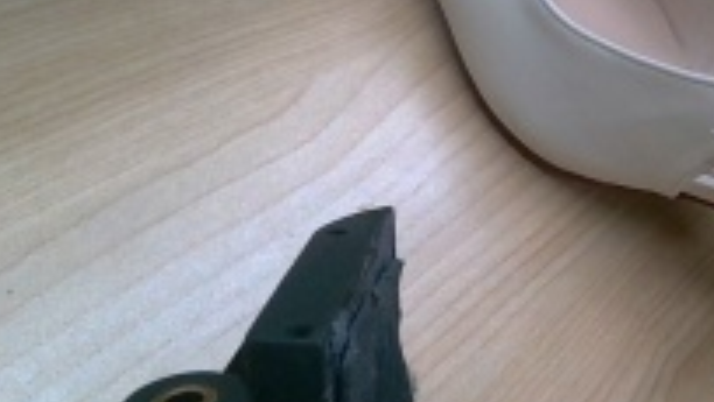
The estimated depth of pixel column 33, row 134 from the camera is 182 millimeters.
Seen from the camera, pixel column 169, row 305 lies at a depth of 171 millimeters.
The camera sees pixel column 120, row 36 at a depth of 198 millimeters.
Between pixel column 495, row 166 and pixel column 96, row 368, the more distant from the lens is pixel column 495, row 166.
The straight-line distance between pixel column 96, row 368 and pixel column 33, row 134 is 55 millimeters.
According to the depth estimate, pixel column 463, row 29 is 205 millimeters from the camera.
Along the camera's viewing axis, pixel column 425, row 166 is 202 millimeters out.
